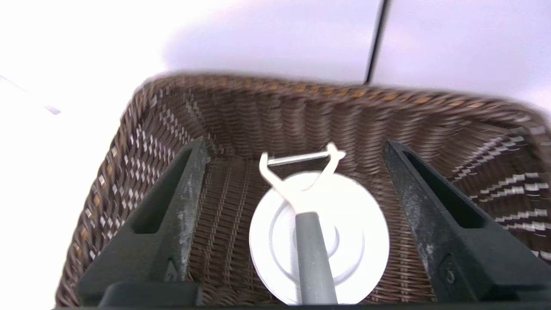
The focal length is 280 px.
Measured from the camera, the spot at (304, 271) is 0.193 m away.
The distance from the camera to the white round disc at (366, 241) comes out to 0.211 m.
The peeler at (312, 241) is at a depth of 0.200 m.
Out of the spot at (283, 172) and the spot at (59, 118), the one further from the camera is the spot at (59, 118).
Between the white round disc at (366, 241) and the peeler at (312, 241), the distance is 0.044 m.
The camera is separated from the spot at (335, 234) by 0.215 m.
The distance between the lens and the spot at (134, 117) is 0.225 m.
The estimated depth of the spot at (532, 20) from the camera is 0.137 m.
